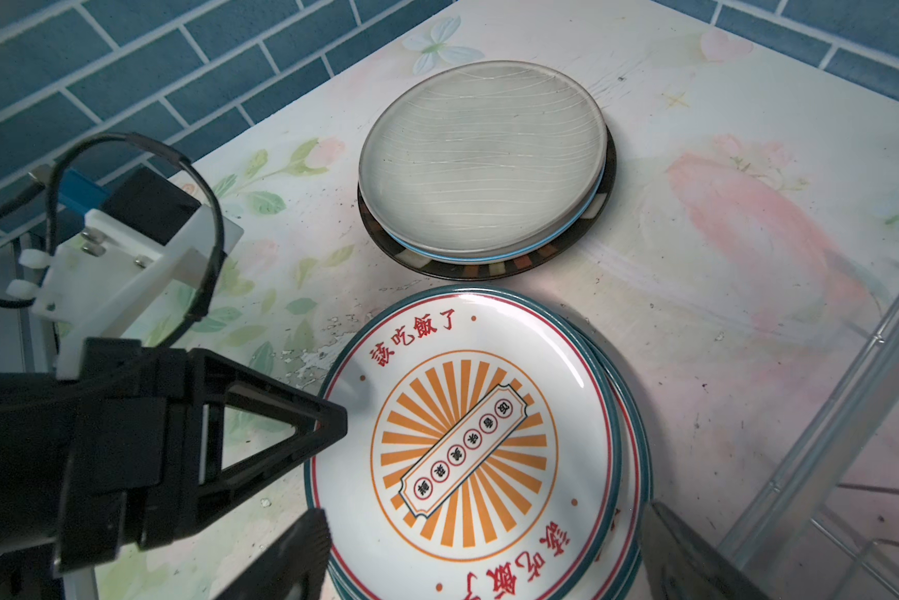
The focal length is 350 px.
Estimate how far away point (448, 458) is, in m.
0.21
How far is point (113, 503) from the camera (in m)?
0.11
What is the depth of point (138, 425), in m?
0.12
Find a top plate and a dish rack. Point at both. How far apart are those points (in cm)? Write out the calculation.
Top plate: at (482, 156), depth ≈ 30.3 cm
Dish rack: at (805, 542), depth ≈ 19.1 cm
Gap in the image plane ≈ 30.6 cm
Depth gap = 30.3 - 19.1 = 11.2 cm
Straight-line distance = √(gap in the image plane² + depth gap²) = √(30.6² + 11.2²) = 32.6 cm
